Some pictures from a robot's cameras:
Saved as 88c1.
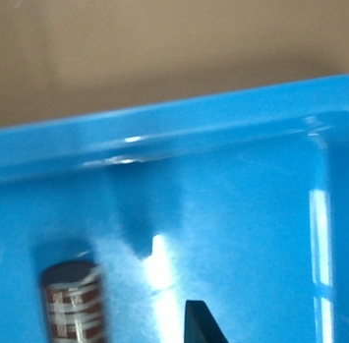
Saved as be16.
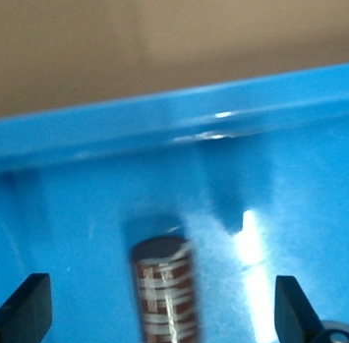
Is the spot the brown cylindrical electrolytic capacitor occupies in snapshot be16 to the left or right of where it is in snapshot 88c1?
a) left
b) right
b) right
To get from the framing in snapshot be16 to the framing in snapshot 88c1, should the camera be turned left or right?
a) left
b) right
b) right
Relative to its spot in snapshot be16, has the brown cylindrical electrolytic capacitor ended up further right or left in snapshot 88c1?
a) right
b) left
b) left
